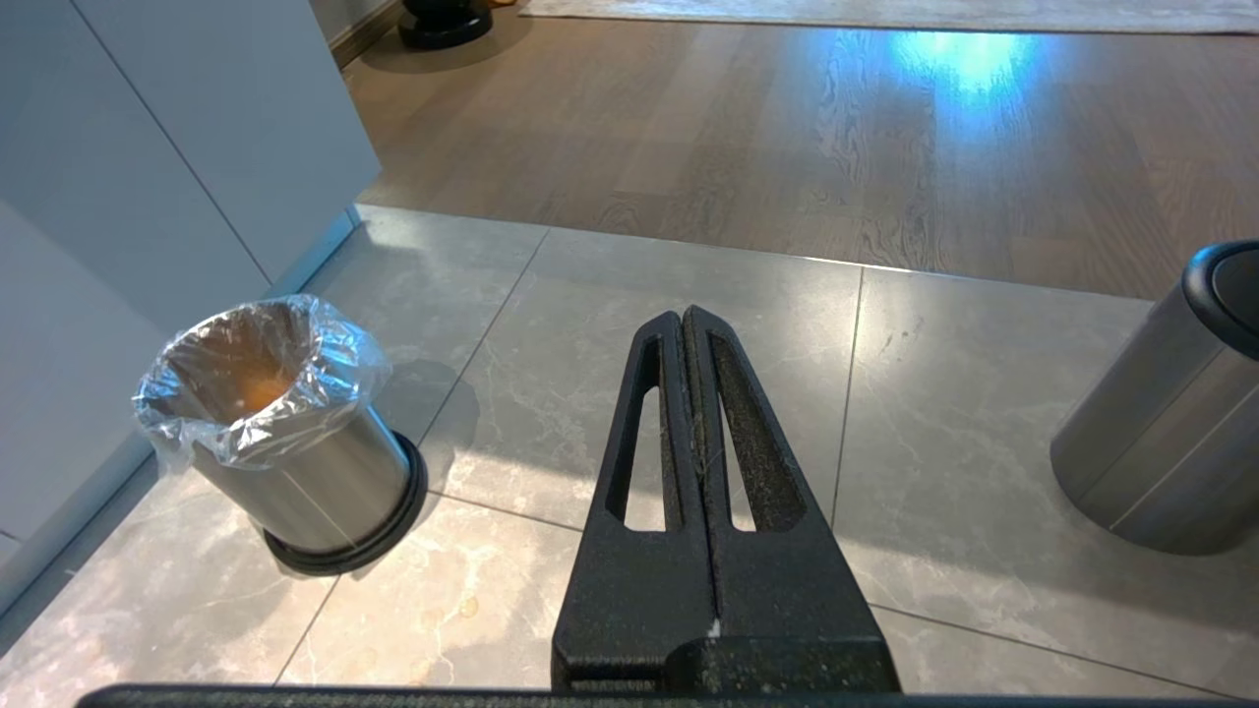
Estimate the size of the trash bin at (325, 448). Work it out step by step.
True size ≈ 35.3 cm
Edges: (180, 333), (414, 518)
Size in pixels = √((414 - 180)² + (518 - 333)²) = 298 px
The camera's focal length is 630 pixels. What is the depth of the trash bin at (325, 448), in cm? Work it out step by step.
Depth = focal length × true size / size in pixels = 630 × 35.3 / 298 = 74.6 cm
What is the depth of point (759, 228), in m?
1.166
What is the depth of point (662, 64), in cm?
160.7
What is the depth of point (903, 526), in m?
0.776
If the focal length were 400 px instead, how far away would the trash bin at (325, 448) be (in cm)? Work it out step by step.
Depth = focal length × true size / size in pixels = 400 × 35.3 / 298 = 47.4 cm
